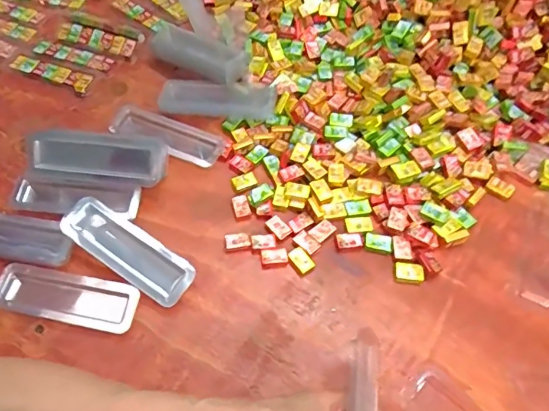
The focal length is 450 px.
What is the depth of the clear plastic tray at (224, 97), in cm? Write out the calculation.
Opposite edges: (159, 95), (274, 105)
Actual size ≈ 13.8 cm
Apparent size = sqrt((274 - 159)^2 + (105 - 95)^2) = 115 px
Distance = focal length * actual size / apparent size = 450 * 13.8 / 115 = 54.0 cm
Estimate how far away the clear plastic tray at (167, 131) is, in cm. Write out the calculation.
Opposite edges: (115, 115), (221, 154)
Actual size ≈ 13.2 cm
Apparent size = sqrt((221 - 115)^2 + (154 - 115)^2) = 113 px
Distance = focal length * actual size / apparent size = 450 * 13.2 / 113 = 52.6 cm
